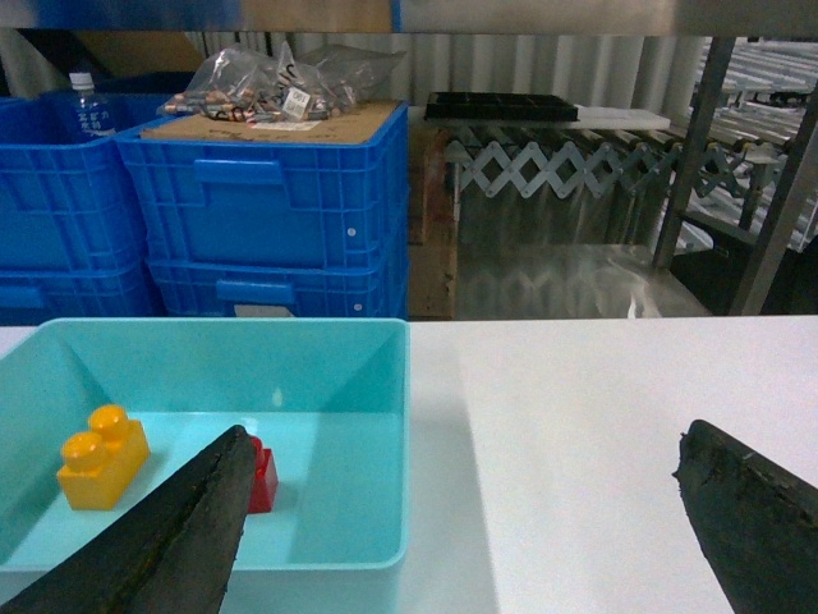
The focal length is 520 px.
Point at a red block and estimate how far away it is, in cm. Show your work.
Position in the image: (265, 482)
Edge pixels: (262, 512), (264, 448)
Apparent size = √((264 - 262)² + (512 - 448)²) = 64 px
Real size ≈ 4.9 cm
Distance from the camera = focal length × real size / apparent size = 520 × 4.9 / 64 = 39.8 cm
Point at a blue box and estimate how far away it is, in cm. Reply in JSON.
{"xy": [234, 204], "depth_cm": 63.8}
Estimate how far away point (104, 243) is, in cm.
64.3
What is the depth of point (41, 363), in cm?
42.5
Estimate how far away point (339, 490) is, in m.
0.41
